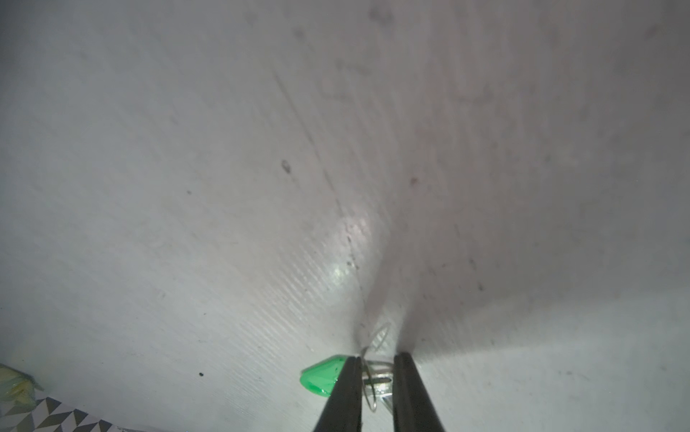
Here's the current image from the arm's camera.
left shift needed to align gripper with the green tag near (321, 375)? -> Yep
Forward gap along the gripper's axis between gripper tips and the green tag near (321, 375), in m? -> 0.012 m
